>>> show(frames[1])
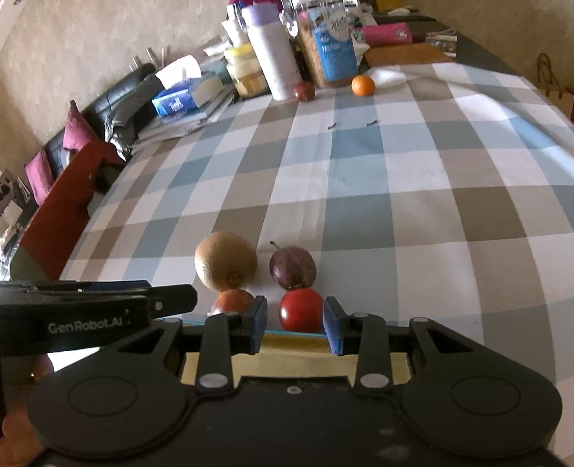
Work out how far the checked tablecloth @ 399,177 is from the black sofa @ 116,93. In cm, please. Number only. 204.3
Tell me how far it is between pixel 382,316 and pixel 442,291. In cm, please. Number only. 5.1
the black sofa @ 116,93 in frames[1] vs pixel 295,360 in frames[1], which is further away black sofa @ 116,93 in frames[1]
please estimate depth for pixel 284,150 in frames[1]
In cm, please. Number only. 36.1
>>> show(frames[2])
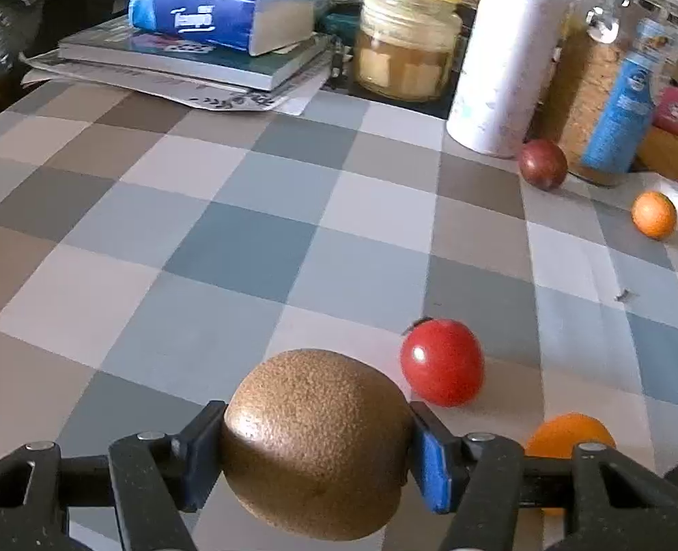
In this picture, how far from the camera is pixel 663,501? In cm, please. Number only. 6.9
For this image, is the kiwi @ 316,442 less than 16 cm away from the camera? yep
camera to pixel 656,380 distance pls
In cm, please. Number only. 24.1
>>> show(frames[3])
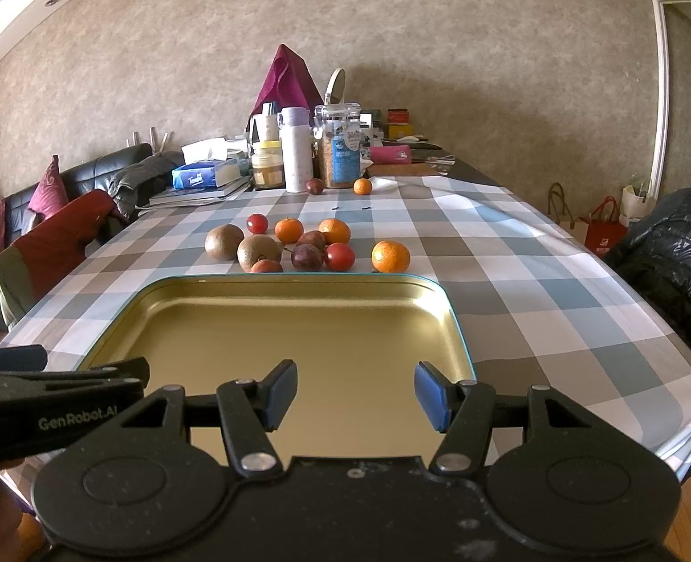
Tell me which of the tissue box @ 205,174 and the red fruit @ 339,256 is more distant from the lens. tissue box
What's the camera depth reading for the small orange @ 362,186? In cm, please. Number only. 67.3
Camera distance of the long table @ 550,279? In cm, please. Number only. 36.2
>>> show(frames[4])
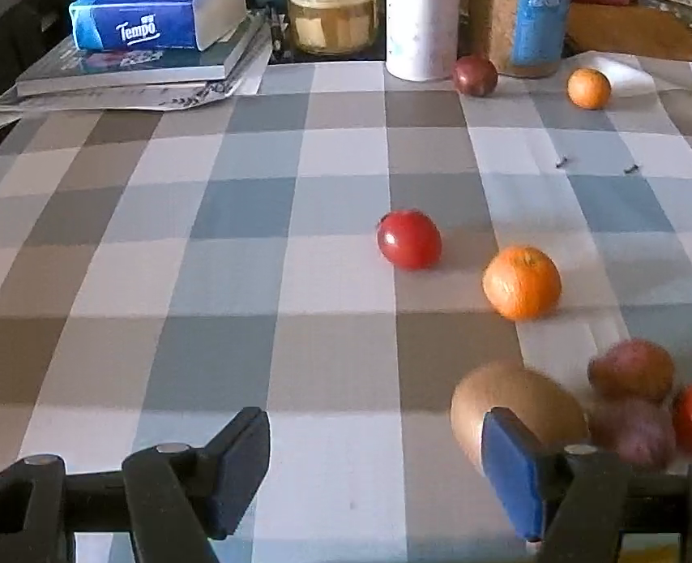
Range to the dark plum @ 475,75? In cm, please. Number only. 48.2
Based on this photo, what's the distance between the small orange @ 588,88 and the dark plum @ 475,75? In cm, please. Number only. 10.0
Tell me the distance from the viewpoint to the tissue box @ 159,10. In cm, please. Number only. 52.9
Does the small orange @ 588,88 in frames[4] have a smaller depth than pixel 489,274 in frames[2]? nope
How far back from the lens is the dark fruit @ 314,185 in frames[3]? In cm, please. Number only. 68.5
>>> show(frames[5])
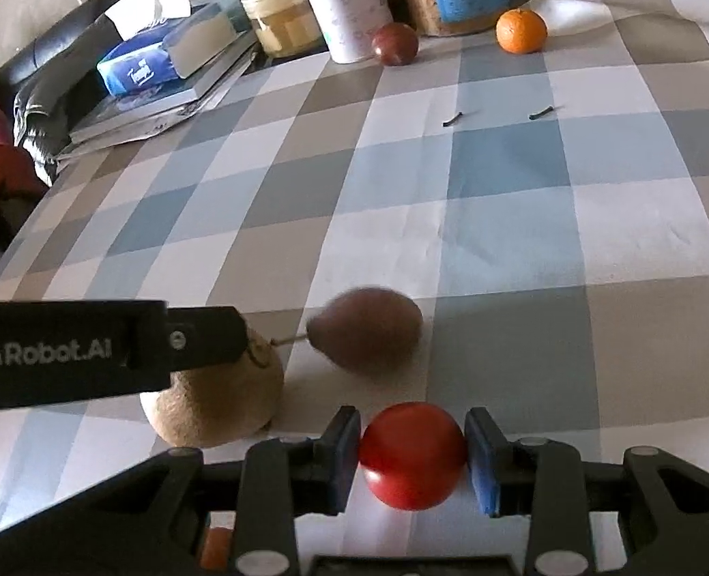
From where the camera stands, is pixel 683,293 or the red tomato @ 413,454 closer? red tomato @ 413,454
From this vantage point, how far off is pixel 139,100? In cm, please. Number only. 54.2
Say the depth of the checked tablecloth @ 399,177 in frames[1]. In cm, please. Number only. 26.6
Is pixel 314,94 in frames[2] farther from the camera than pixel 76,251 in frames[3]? nope
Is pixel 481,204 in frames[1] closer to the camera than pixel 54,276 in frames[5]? yep
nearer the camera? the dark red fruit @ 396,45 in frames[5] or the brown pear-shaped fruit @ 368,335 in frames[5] brown pear-shaped fruit
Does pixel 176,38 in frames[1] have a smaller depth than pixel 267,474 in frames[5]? nope
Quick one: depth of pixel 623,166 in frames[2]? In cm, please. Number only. 38.2
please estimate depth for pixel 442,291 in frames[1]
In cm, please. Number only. 18.2
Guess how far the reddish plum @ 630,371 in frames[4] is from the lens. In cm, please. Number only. 25.7
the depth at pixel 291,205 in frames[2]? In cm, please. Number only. 29.9
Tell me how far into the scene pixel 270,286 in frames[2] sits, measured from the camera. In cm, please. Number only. 24.9
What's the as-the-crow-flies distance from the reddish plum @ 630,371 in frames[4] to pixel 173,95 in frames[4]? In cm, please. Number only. 44.8
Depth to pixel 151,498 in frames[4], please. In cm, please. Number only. 8.3
